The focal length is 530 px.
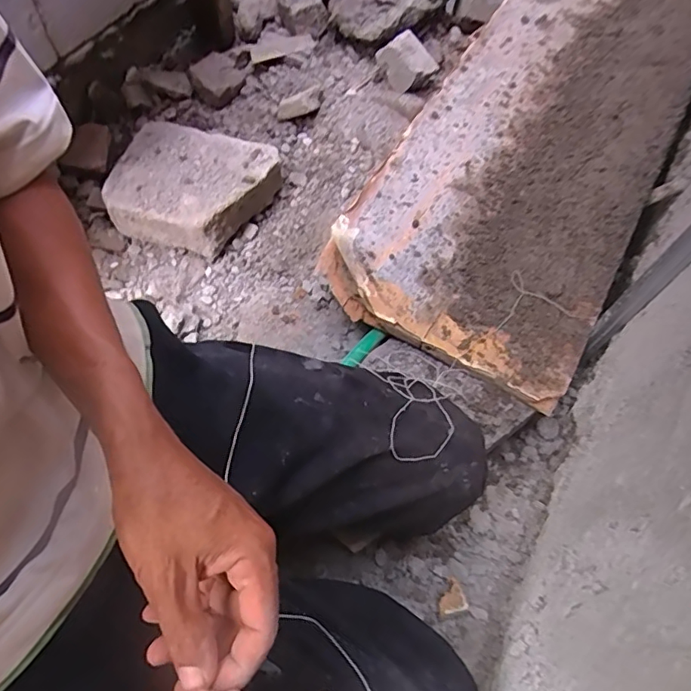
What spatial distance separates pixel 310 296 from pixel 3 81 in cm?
56.3

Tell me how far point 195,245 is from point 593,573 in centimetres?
68.4

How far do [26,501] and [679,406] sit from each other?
47.8cm

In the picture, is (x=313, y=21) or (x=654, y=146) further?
(x=313, y=21)

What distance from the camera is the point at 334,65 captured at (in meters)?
1.10

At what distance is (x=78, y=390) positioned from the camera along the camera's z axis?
1.004 ft

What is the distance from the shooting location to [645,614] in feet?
1.03

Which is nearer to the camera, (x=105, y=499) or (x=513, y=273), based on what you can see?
(x=105, y=499)

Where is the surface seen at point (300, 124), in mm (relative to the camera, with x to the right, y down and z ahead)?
(-87, -413, 1020)

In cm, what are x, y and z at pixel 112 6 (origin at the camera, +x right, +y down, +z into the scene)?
(-39.1, -56.4, 90.6)

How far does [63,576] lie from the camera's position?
0.34 meters

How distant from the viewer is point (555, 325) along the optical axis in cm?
72.3

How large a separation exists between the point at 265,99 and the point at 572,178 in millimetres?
581

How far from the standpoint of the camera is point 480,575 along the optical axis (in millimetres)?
606

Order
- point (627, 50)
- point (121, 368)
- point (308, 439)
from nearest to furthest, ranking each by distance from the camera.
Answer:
point (121, 368)
point (308, 439)
point (627, 50)

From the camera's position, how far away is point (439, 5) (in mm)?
1108

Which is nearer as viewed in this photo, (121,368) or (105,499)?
(121,368)

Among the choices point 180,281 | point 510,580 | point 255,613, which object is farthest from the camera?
point 180,281

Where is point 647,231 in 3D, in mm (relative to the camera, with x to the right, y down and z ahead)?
(493, -185, 888)

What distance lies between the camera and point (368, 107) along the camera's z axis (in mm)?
1028

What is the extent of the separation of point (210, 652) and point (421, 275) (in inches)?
22.93

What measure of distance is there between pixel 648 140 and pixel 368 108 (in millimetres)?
483

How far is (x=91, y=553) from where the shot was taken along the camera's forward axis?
34.9 cm
